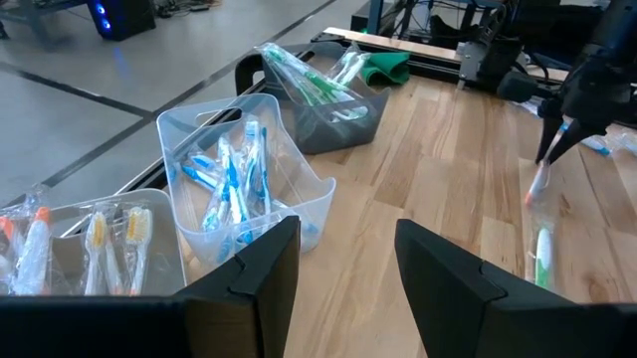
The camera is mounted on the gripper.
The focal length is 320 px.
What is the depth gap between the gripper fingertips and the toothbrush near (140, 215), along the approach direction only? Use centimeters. 13.7
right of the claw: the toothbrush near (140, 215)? No
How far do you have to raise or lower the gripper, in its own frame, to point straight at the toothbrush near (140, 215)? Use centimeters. 5.8 down
